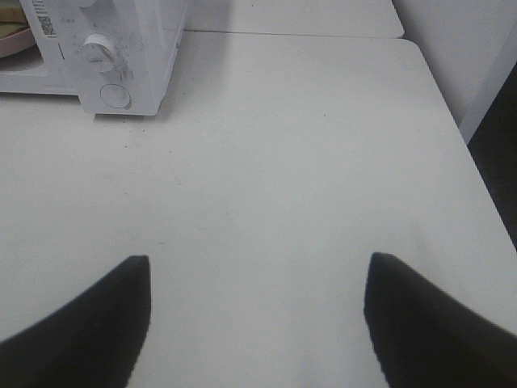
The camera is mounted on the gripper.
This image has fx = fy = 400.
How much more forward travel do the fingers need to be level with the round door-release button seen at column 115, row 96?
40.1 centimeters
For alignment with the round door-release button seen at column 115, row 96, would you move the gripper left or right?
left
